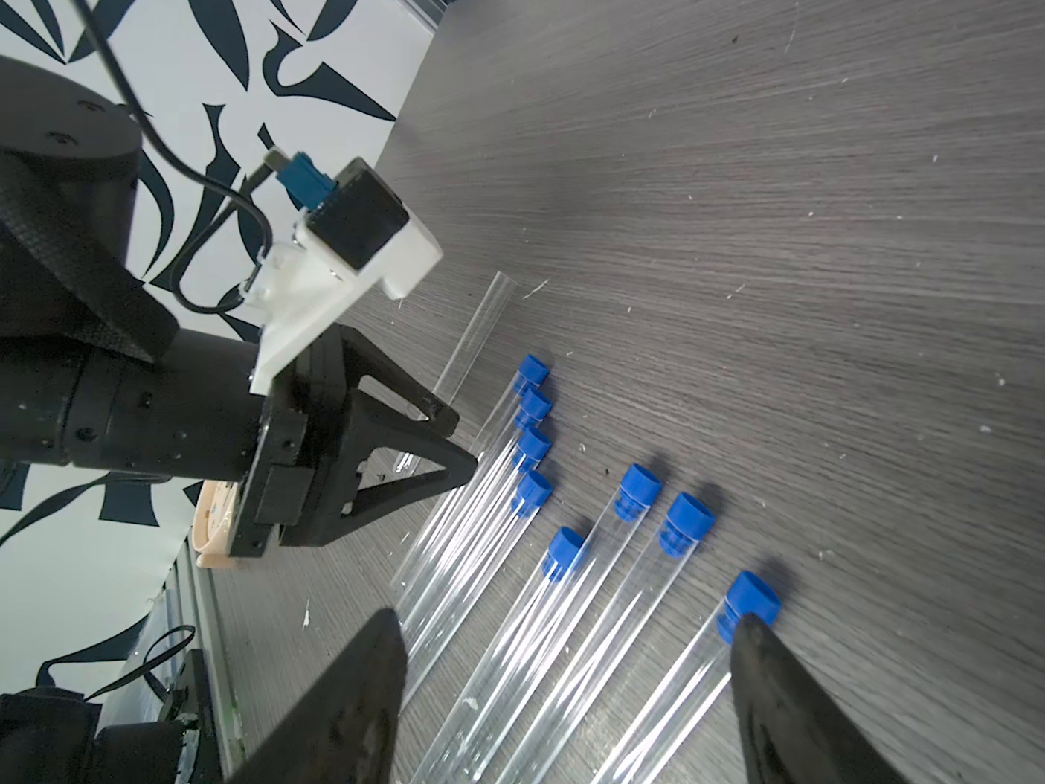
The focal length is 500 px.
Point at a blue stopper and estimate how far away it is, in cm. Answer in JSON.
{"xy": [689, 519], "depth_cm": 19.1}
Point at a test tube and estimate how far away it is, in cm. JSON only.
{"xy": [689, 689], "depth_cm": 18.2}
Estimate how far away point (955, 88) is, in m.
0.19
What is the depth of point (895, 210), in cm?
18.9
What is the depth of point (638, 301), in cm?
26.6
